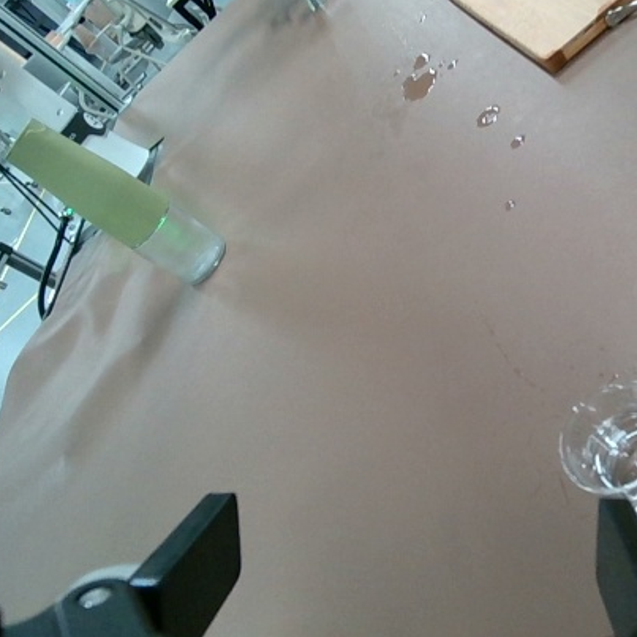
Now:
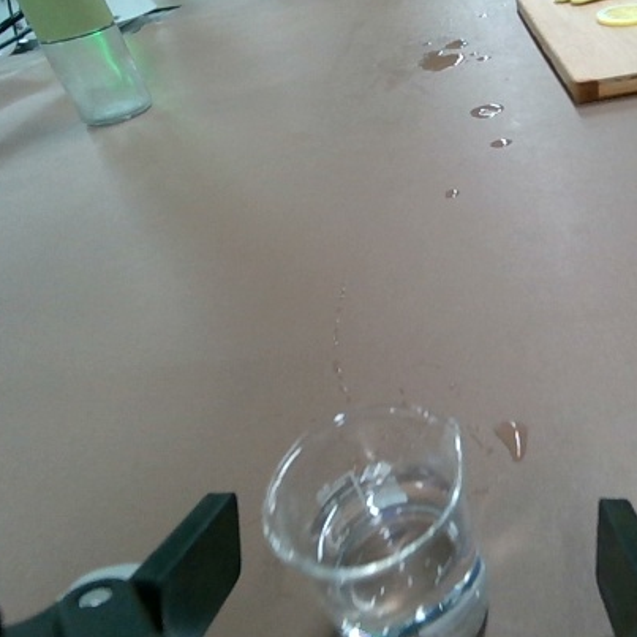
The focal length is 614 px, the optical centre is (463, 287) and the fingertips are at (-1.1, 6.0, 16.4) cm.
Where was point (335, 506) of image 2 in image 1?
[595, 455]
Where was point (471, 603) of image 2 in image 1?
out of view
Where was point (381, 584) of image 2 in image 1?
out of view
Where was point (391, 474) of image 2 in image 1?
[612, 424]
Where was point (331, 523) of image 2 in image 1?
[599, 465]
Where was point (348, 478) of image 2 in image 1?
[590, 437]
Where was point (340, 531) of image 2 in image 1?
[602, 465]
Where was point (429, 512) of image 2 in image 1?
out of view
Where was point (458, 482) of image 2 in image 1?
out of view
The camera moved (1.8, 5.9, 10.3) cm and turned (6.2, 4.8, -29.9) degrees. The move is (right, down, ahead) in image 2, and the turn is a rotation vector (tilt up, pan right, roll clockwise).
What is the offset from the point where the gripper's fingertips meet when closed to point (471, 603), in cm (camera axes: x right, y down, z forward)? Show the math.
Match in image 1: out of view, so can't triangulate
Estimated depth ≈ 16.1 cm
Right of the camera = (x - centre x) * depth / focal length = (471 - 463) * 16.1 / 614 = 0.2 cm
Down from the camera = (y - centre y) * depth / focal length = (603 - 287) * 16.1 / 614 = 8.3 cm
Offset = (right, down, depth) - fingertips = (0.2, 8.3, 16.1) - (-1.1, 6.0, 16.4) = (1.3, 2.3, -0.3) cm
Would the fingertips close on that exact spot? no
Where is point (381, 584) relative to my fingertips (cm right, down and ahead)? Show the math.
Match in image 1: out of view, so can't triangulate
Estimated depth ≈ 14.9 cm
Right of the camera = (x - centre x) * depth / focal length = (381 - 463) * 14.9 / 614 = -2.0 cm
Down from the camera = (y - centre y) * depth / focal length = (584 - 287) * 14.9 / 614 = 7.2 cm
Offset = (right, down, depth) - fingertips = (-2.0, 7.2, 14.9) - (-1.1, 6.0, 16.4) = (-0.9, 1.2, -1.5) cm
Would the fingertips close on that exact spot? maybe
